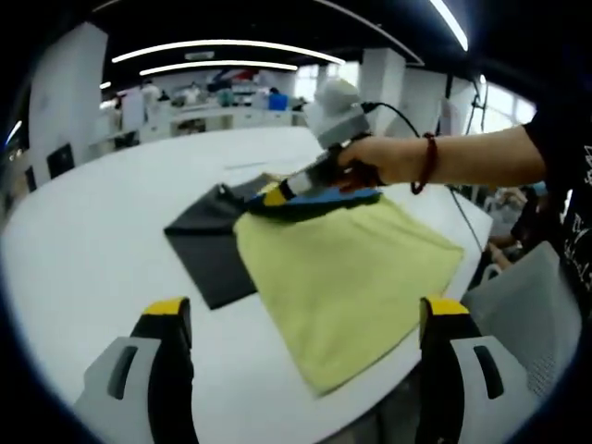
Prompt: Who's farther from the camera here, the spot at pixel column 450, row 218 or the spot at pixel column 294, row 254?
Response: The spot at pixel column 450, row 218.

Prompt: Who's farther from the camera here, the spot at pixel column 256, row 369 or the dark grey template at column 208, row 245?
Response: The dark grey template at column 208, row 245.

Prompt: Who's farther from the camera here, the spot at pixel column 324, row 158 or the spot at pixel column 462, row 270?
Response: The spot at pixel column 462, row 270.

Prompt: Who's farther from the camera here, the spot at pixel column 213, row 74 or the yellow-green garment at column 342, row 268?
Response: The spot at pixel column 213, row 74.

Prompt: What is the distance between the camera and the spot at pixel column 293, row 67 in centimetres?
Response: 533.1 cm.

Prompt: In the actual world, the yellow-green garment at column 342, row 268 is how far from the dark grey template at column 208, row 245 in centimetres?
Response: 19.4 cm.

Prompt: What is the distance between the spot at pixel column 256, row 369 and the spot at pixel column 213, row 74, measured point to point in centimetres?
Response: 688.4 cm.

